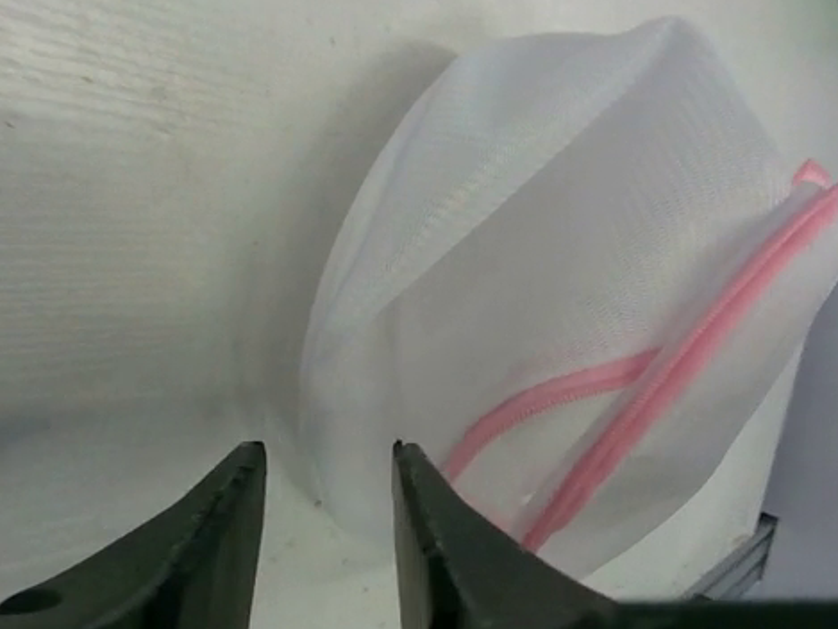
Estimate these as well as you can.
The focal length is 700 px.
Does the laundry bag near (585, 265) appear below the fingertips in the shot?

no

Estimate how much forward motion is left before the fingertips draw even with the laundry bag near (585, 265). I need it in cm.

4.3 cm

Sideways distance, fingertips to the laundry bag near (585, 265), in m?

0.059 m right

